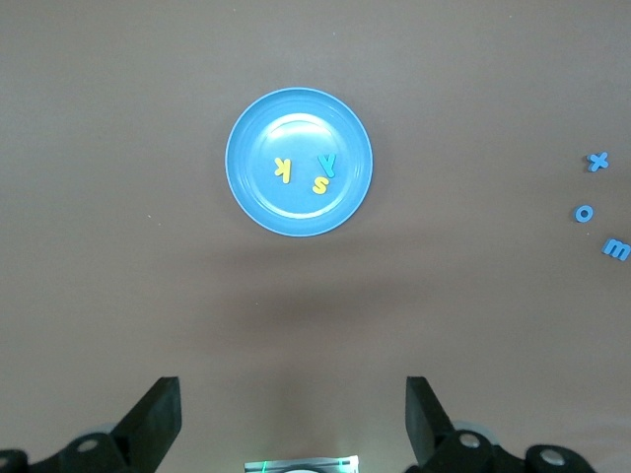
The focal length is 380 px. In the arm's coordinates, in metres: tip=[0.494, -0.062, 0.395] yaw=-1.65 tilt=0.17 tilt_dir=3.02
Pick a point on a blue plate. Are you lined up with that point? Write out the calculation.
Blue plate: pixel (299, 162)
Spot straight below the gripper: (313, 213)
Gap right in the image ≈ -0.018 m
Gap up in the image ≈ 0.072 m
Image right, in the arm's axes = (cos(yaw), sin(yaw)) = (cos(-1.65), sin(-1.65)) = (-0.079, -0.997)
Image up, in the arm's axes = (-sin(yaw), cos(yaw)) = (0.997, -0.079)
Move = gap right * image right + gap up * image up = -0.018 * (-0.079, -0.997) + 0.072 * (0.997, -0.079) = (0.073, 0.012) m
New position = tip + move = (0.494, -0.062) + (0.073, 0.012) = (0.567, -0.050) m
Length of the move = sqrt(0.073^2 + 0.012^2) = 0.074 m
Lined up (within 0.02 m)? 0.074 >= 0.02, so no
